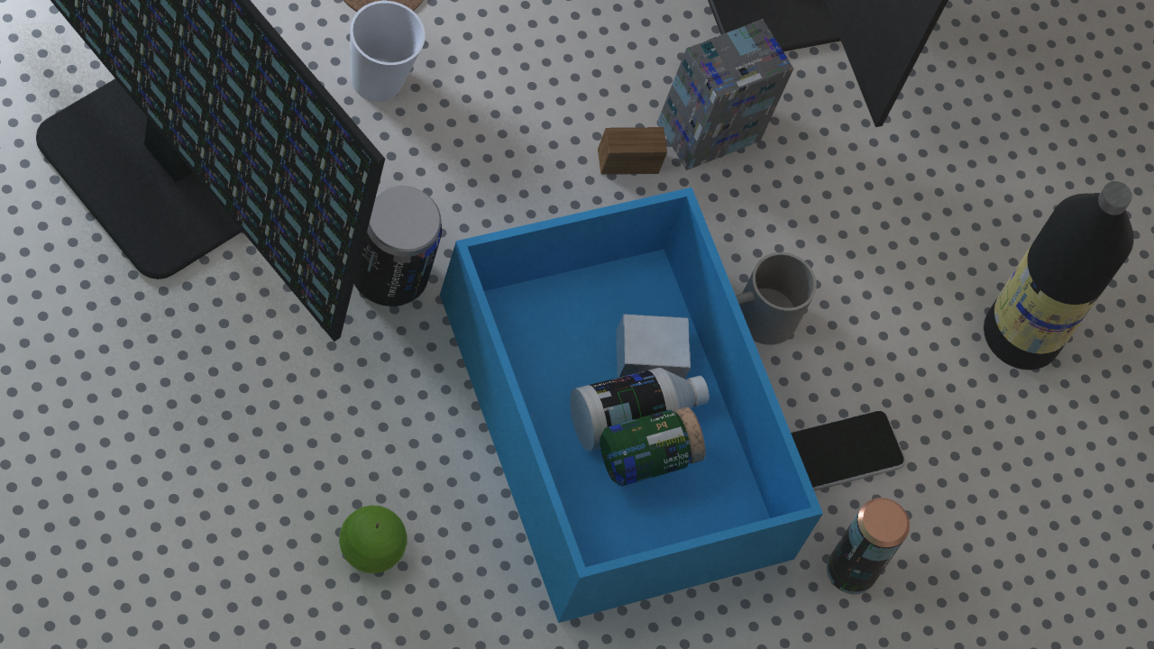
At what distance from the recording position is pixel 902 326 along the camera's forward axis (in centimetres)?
335.4

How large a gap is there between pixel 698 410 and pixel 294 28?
60.8 cm

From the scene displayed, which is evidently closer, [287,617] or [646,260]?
[287,617]

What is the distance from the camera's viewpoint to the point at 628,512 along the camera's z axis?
3195 mm

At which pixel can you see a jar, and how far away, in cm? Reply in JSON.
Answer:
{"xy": [398, 246], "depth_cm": 314.8}

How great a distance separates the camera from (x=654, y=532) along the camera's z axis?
125.59 inches

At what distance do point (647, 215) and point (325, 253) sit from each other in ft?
1.30

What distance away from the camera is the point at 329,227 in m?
2.97

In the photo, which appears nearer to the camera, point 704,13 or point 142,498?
point 142,498

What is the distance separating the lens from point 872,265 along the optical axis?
3381 mm

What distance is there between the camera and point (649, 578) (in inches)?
122.02

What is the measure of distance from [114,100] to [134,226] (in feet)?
0.50

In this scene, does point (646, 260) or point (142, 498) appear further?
point (646, 260)

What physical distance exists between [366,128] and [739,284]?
0.43 metres

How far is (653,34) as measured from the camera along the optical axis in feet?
11.37

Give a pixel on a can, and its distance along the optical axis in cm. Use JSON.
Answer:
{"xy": [867, 545], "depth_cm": 309.5}

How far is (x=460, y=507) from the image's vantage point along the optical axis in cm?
316.7

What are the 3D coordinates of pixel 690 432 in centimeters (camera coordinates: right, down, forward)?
(11.4, 10.8, 314.2)

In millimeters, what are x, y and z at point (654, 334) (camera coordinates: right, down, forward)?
(81, 11, 3244)
